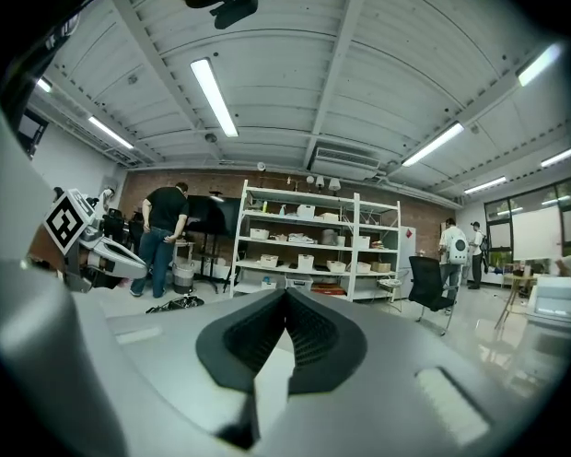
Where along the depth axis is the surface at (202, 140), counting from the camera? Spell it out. Two hundred twelve centimetres
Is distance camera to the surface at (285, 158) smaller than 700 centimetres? Yes
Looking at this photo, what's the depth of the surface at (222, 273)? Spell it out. Two hundred sixty-six centimetres
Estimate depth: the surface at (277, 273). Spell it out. Two hundred seventy-one centimetres
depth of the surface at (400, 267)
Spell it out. Two hundred eighteen centimetres
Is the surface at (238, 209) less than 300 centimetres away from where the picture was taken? Yes
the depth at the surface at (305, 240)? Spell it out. Two hundred thirty-three centimetres
